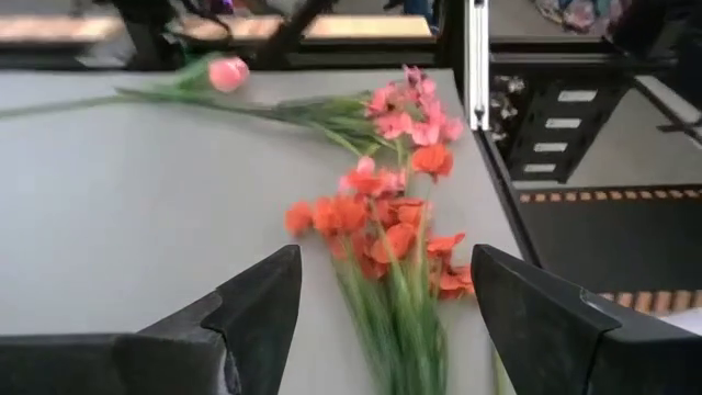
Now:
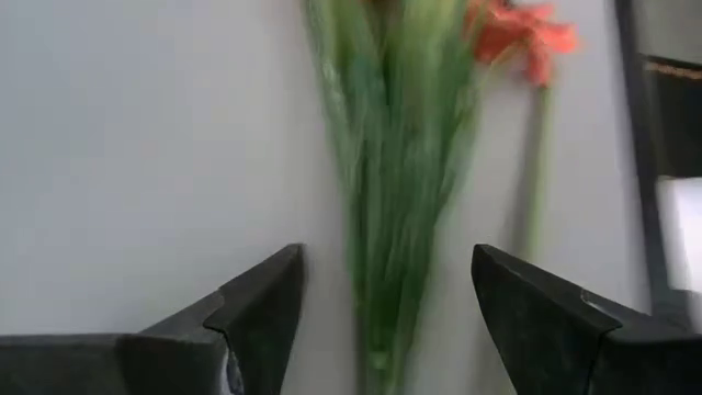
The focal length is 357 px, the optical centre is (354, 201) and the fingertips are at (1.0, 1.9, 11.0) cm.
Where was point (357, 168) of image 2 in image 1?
[391, 387]
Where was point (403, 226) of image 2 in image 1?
out of view
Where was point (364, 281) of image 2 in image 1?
out of view
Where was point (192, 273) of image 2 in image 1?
out of view
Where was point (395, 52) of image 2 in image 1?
[398, 316]
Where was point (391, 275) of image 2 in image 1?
out of view
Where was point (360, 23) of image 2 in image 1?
[376, 300]
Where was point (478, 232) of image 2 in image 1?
out of view
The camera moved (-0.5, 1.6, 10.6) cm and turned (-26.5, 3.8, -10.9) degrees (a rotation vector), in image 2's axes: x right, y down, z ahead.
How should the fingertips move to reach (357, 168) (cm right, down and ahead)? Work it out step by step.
Same point in image 1: (391, 387)
Lens distortion: small
With the camera's turn undone = (391, 387) rotated by (26.5, -3.8, 10.9) degrees = (347, 209)
Parallax in y = 209 − 168 = 41 px
Pixels from centre = 209 − 201 = 8 px
Depth = (focal length × move down − pixels from centre × move ahead) ÷ parallax = (357 × 1.6 − 8 × 10.6) ÷ 41 = (571.2 − 84.8) ÷ 41 = 486.4 ÷ 41 = 11.9 cm
Right of the camera = (x − centre x) × depth ÷ focal length = (357 − 354) × 11.9 ÷ 357 = 0.1 cm
Down from the camera = (y − centre y) × depth ÷ focal length = (168 − 201) × 11.9 ÷ 357 = -1.1 cm
Offset = (right, down, depth) − fingertips = (0.1, -1.1, 11.9) − (1.0, 1.9, 11.0) = (-0.9, -3.0, 0.9) cm
Is that point where the fingertips would close? no
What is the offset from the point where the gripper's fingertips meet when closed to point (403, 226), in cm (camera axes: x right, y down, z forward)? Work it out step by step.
Same point in image 1: out of view, so can't triangulate
Depth ≈ 11.0 cm
Right of the camera = (x − centre x) × depth ÷ focal length = (403 − 354) × 11.0 ÷ 357 = 1.5 cm
Down from the camera = (y − centre y) × depth ÷ focal length = (226 − 201) × 11.0 ÷ 357 = 0.8 cm
Offset = (right, down, depth) − fingertips = (1.5, 0.8, 11.0) − (1.0, 1.9, 11.0) = (0.5, -1.1, 0.0) cm
Is that point where the fingertips would close? maybe
